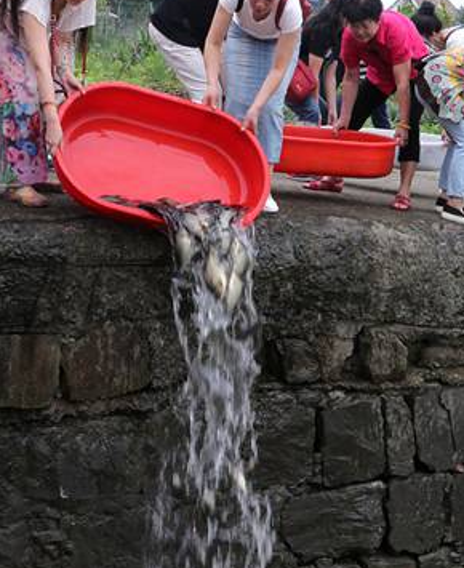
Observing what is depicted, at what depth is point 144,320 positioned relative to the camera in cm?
397

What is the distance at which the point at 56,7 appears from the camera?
4.42 m

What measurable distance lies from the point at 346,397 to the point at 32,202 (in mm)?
1441

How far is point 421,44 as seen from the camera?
5.46 meters

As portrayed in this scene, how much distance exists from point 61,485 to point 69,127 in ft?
4.64

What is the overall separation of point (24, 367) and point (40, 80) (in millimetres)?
1081

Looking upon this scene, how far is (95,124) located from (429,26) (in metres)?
3.15

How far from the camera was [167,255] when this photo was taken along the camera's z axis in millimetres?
3992

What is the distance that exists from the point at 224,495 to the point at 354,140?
2.15 metres

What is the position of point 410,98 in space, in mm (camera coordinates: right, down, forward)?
(846, -875, 5220)

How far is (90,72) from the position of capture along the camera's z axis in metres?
12.8

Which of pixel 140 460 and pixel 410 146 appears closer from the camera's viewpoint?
pixel 140 460

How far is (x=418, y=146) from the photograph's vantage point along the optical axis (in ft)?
17.5

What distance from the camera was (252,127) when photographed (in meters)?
4.74

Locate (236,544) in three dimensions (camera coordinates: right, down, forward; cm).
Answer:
(1, 102, 421)

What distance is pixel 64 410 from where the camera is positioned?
3930 millimetres

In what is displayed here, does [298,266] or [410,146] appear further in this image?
[410,146]

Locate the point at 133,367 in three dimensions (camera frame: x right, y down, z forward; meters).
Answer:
(-0.36, 0.30, 3.97)

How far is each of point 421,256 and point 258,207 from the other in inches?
30.3

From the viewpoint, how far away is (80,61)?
4.80 m

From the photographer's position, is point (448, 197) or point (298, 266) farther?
point (448, 197)
